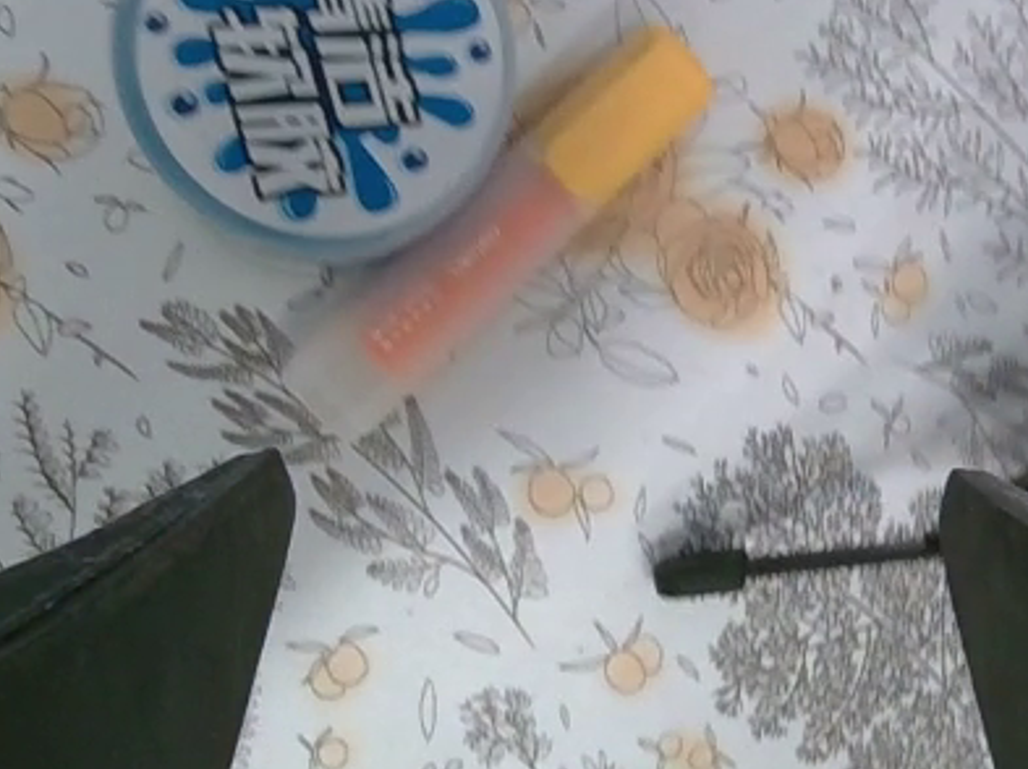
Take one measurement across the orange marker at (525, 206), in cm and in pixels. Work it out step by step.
Real span: about 11.7 cm
Edges: (310, 410), (691, 51)
Span in the image = sqrt((691 - 310)^2 + (410 - 51)^2) = 523 px
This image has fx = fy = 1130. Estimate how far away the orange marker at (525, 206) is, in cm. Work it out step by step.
Depth = focal length * real span / span in the image = 1130 * 11.7 / 523 = 25.3 cm
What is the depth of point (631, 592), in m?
0.27
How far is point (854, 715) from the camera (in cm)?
28.7
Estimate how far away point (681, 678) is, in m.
0.27
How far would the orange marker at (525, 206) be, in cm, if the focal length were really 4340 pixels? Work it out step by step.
Depth = focal length * real span / span in the image = 4340 * 11.7 / 523 = 97.1 cm
